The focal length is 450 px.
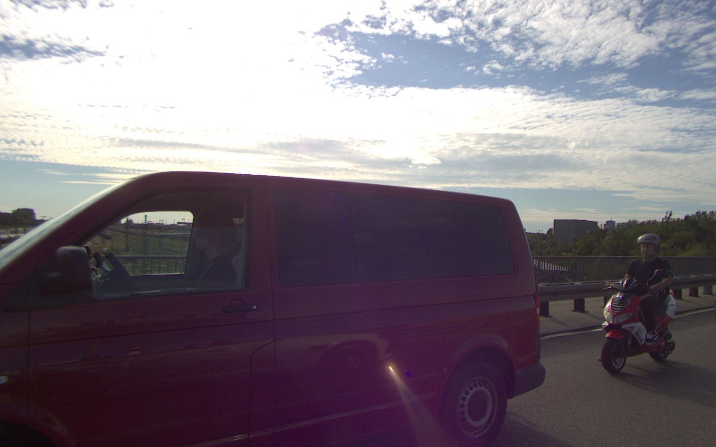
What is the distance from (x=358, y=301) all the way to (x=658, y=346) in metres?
5.16

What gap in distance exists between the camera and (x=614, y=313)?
221 inches

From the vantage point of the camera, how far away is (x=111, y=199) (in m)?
2.21

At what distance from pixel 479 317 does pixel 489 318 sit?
12 centimetres

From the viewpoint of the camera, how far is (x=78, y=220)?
211cm

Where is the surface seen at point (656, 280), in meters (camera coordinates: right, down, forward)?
(3.83, 0.71, 5.76)

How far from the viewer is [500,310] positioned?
3470 mm

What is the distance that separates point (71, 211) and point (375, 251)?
270 cm

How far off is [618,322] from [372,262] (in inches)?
142

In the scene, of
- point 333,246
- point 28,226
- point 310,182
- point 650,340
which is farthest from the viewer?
point 650,340

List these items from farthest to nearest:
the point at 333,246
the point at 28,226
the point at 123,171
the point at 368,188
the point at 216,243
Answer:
the point at 333,246 → the point at 368,188 → the point at 216,243 → the point at 123,171 → the point at 28,226

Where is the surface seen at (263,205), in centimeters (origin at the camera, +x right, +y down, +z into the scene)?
(-54, -10, 257)

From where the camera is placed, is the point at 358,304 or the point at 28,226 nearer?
the point at 28,226

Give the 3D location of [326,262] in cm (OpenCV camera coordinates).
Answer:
(-32, 38, 447)

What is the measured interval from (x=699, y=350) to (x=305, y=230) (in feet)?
20.9

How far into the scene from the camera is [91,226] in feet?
7.00

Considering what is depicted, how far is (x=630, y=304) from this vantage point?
221 inches

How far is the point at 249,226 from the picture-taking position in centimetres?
256

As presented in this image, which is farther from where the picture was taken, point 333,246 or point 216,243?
point 333,246

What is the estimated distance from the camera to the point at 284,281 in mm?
2530

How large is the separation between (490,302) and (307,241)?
1849 millimetres

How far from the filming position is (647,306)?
5.69 meters
